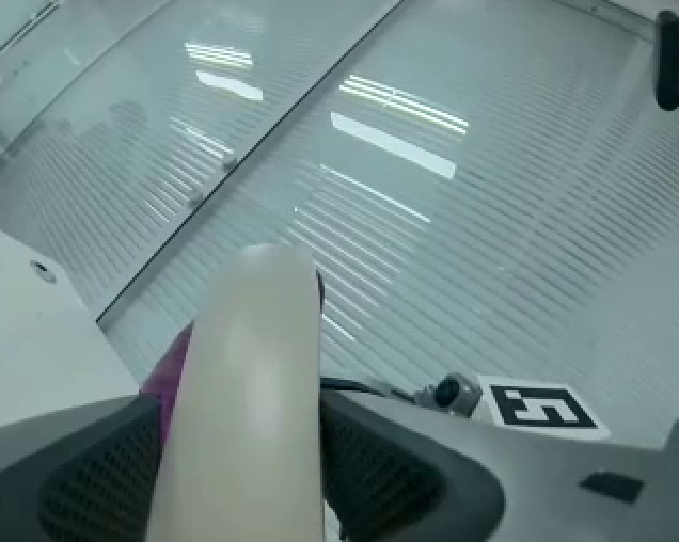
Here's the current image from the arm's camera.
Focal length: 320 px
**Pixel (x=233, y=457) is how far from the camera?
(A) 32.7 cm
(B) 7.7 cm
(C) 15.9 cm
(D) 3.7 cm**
B

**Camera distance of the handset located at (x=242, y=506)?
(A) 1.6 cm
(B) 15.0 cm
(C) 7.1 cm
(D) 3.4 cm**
C

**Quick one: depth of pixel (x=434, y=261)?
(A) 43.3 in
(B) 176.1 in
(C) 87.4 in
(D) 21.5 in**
D

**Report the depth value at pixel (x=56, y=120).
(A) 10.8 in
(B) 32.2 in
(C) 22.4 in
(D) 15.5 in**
B

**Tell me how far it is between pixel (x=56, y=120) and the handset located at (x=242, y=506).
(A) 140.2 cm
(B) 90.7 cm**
A

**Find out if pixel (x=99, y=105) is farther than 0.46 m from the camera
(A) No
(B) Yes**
B

